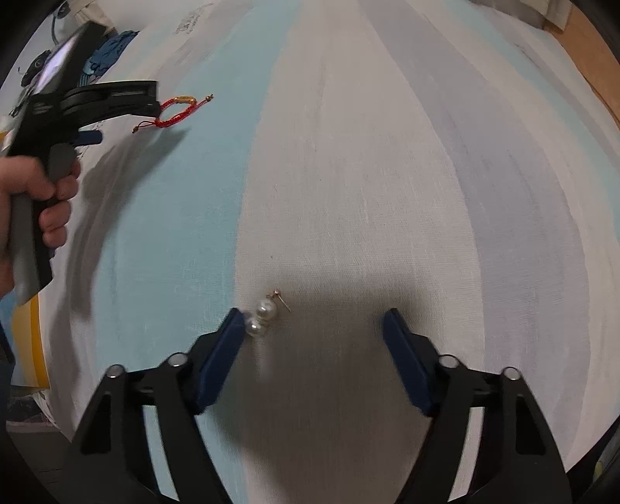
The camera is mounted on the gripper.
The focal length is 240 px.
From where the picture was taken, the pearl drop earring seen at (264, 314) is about 0.12 meters away.
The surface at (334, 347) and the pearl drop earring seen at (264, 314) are 0.04 meters apart.
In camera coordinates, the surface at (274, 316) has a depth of 0.13 meters.
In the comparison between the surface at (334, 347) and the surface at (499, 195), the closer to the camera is the surface at (334, 347).
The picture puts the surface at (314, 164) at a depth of 0.16 meters.
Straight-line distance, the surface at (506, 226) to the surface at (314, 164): 0.15 meters.
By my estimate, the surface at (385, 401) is 0.11 meters from the camera.
